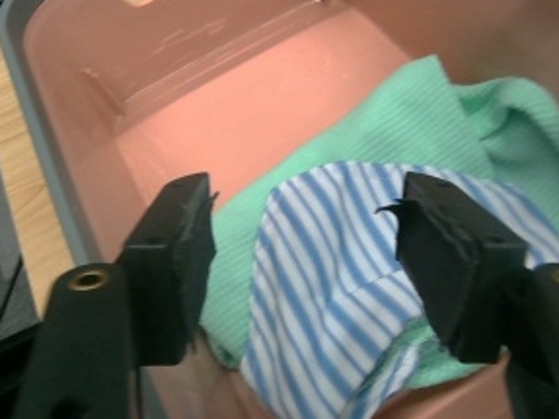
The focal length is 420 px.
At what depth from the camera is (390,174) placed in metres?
0.19

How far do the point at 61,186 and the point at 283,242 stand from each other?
0.09 meters

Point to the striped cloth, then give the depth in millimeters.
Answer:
[341,279], 172 millimeters

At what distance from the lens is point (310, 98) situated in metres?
0.25

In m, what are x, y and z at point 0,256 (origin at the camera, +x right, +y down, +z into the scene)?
(-0.693, 0.116, 1.039)

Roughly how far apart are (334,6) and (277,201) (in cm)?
15.8

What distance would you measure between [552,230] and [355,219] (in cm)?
7.9

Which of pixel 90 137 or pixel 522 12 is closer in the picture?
pixel 522 12

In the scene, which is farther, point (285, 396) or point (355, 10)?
point (355, 10)

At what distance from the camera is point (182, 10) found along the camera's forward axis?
0.795 feet

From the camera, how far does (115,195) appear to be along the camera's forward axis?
0.19 m

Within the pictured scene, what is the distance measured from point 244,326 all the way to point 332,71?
16.0 cm

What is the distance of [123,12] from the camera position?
228 mm

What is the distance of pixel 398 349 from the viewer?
0.507 feet

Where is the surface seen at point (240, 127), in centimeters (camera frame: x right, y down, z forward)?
(-2.3, -4.7, 24.5)

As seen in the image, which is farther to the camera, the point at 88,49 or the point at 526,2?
the point at 88,49

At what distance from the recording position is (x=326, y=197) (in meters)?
0.18

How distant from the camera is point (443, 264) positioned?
8.3cm
